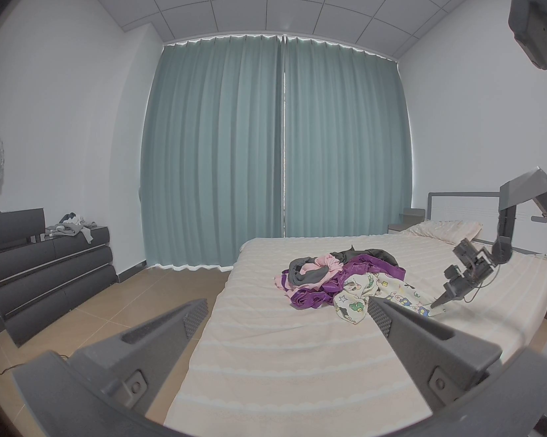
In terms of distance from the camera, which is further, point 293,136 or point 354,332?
point 293,136

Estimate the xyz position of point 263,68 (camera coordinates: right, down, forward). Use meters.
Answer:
(-0.145, -1.715, 1.577)

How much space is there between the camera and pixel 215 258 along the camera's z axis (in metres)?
1.82

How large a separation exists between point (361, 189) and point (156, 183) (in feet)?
7.51

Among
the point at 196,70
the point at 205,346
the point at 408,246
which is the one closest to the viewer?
the point at 205,346

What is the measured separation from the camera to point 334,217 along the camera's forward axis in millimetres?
1790

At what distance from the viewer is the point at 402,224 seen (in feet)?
6.11

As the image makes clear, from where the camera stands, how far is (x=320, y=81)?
162.5 cm

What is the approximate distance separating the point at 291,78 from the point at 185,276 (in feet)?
8.12

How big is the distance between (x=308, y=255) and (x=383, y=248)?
1.865 feet

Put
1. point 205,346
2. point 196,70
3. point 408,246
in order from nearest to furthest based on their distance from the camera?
1. point 205,346
2. point 408,246
3. point 196,70

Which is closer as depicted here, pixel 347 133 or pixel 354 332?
pixel 354 332

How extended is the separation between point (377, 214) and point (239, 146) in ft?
5.71

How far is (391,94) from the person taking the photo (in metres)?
1.65

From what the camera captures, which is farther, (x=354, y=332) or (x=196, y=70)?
(x=196, y=70)

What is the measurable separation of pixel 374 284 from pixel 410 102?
8.360 ft

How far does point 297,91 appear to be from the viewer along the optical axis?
1.62 meters

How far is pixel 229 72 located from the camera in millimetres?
1568

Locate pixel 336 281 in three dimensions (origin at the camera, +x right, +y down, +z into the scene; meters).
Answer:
(0.210, 0.213, 0.536)

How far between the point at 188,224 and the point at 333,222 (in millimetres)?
1576

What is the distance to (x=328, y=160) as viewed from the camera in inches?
68.07

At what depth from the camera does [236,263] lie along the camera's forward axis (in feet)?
3.08

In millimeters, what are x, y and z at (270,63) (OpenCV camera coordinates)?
(-65, -1809, 1570)
